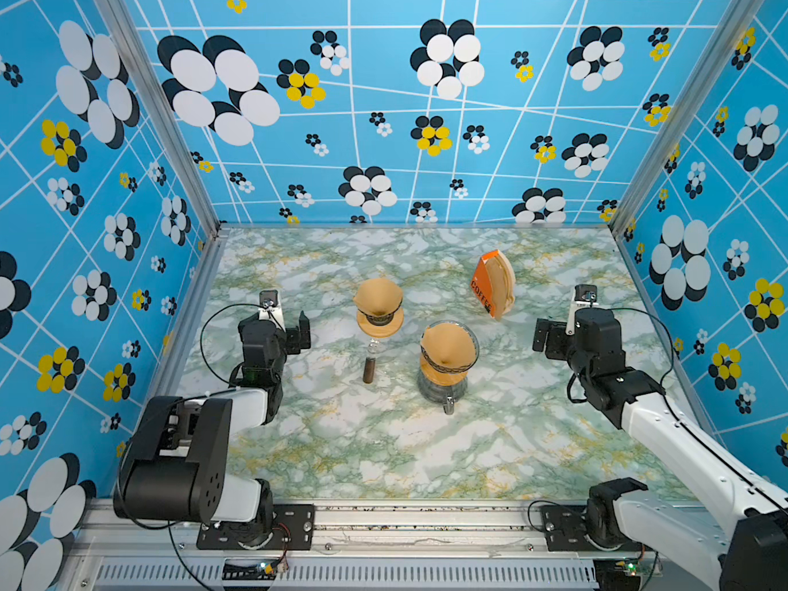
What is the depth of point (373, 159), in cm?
111.4
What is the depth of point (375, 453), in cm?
83.7
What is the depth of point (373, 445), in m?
0.848
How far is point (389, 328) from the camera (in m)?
0.880
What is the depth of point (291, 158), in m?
1.103
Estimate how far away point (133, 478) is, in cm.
43.8
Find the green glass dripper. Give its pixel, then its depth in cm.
(375, 320), 89.8 cm
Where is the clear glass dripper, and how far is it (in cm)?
(450, 346), 81.8 cm
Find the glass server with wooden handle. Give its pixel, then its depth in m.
(369, 365), 0.880 m
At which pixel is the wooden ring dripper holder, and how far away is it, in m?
(388, 330), 0.880 m
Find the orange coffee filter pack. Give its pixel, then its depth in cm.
(493, 282), 99.9 cm
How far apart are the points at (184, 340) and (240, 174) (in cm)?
45.3
